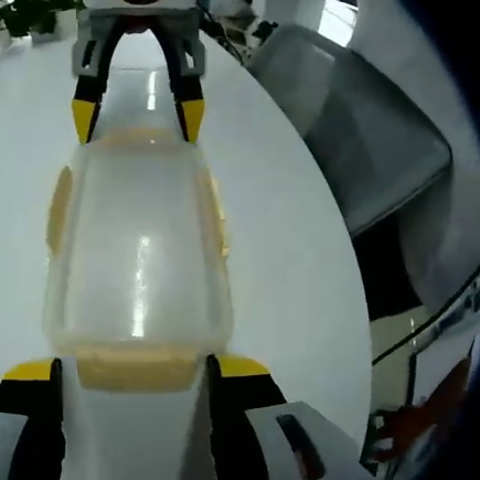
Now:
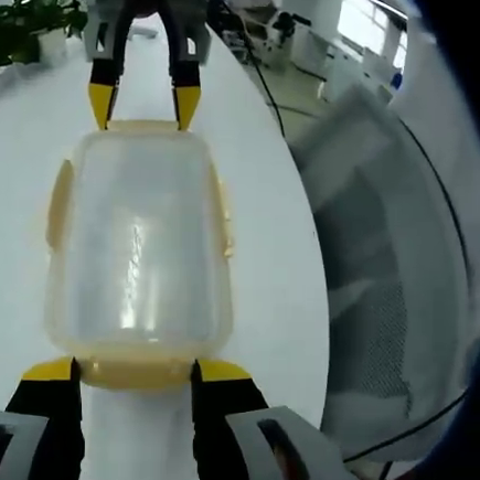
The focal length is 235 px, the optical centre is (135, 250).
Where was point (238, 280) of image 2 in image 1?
[213, 96]
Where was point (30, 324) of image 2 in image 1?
[54, 115]
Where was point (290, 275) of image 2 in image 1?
[252, 102]
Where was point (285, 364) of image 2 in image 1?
[267, 136]
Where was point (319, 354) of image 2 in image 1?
[296, 141]
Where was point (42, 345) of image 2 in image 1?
[63, 121]
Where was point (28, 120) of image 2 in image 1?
[50, 57]
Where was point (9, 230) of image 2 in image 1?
[40, 88]
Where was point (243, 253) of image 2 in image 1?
[213, 89]
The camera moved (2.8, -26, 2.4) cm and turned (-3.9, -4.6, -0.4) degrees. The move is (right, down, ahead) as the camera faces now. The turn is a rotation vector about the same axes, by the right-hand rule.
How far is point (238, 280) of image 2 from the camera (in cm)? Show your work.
Match in image 1: (213, 96)
Lens distortion: too large to triangulate
Depth ≈ 21.4 cm
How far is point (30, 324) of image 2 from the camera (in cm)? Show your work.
Match in image 1: (54, 115)
Lens distortion: too large to triangulate
Depth ≈ 21.4 cm
